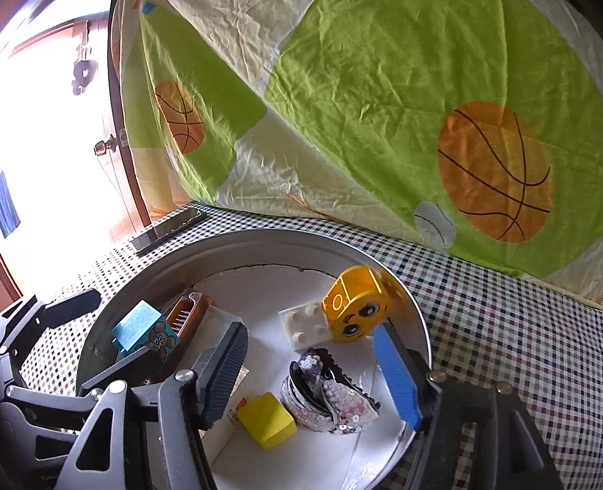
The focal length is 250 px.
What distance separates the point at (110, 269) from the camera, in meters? 0.34 m
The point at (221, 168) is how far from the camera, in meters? 0.41 m
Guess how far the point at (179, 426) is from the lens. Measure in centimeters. 5 cm
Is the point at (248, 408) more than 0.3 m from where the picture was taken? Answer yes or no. No
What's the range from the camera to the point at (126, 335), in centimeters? 13 cm
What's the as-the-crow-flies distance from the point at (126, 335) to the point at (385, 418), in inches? 7 in
